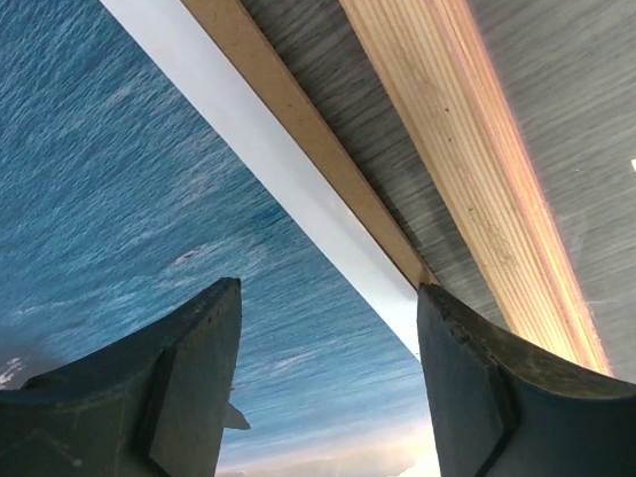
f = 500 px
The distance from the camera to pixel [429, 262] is 0.152 m.
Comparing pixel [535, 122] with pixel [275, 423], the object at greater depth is pixel [275, 423].
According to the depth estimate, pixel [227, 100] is 0.131 m from the camera.
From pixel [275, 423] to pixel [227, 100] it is 0.152 m.
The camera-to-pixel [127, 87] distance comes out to 0.135 m.
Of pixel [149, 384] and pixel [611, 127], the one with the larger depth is pixel [611, 127].
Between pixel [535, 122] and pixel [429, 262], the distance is 0.053 m.
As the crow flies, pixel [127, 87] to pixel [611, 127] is 0.125 m.
